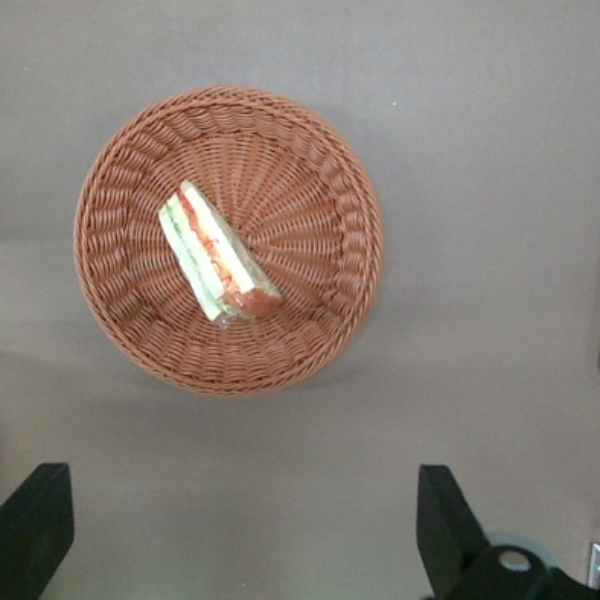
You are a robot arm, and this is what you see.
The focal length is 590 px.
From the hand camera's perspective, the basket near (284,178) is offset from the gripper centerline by 8.5 cm up.
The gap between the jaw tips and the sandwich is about 33.5 cm.
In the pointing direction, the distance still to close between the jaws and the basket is 44.0 cm.
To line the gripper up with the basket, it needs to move 0.5 cm right.
